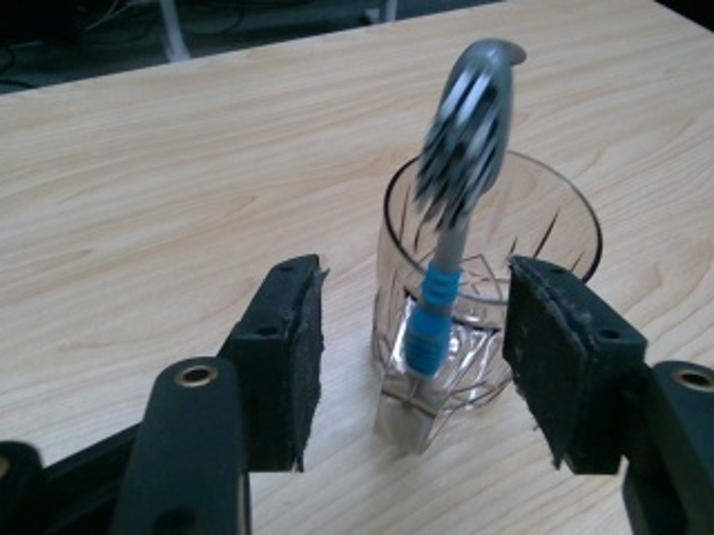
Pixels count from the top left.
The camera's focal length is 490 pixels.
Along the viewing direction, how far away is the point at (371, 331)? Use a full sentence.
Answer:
In camera coordinates, the point at (371, 331) has a depth of 25.4 cm.
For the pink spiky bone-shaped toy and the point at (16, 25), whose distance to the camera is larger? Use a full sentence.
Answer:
I don't see a pink spiky bone-shaped toy.
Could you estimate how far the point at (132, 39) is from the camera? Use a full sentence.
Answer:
The point at (132, 39) is at a depth of 163.9 cm.
